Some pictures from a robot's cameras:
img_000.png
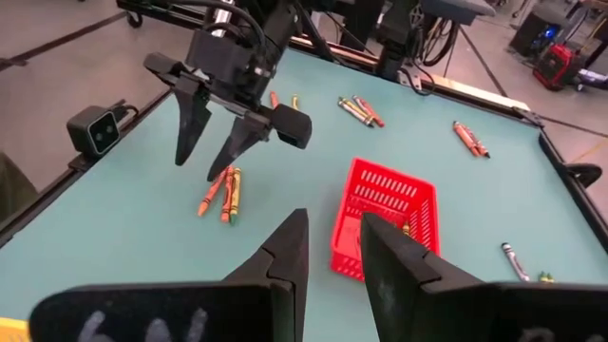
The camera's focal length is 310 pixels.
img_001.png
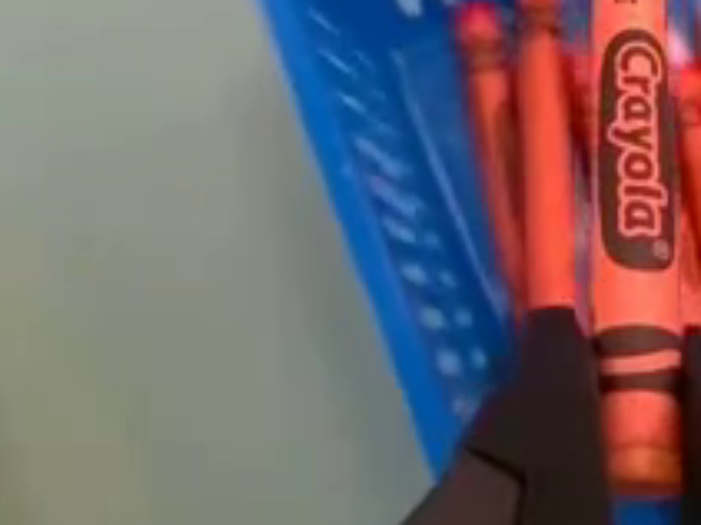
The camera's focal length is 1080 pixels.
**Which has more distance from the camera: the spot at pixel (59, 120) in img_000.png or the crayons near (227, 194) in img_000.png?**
the spot at pixel (59, 120) in img_000.png

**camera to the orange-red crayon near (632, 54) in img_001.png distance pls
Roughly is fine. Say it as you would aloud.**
ten centimetres

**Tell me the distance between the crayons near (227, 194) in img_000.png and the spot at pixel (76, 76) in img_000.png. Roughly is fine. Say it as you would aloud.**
two hundred four centimetres

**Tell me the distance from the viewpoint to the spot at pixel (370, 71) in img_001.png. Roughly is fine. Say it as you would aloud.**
nineteen centimetres

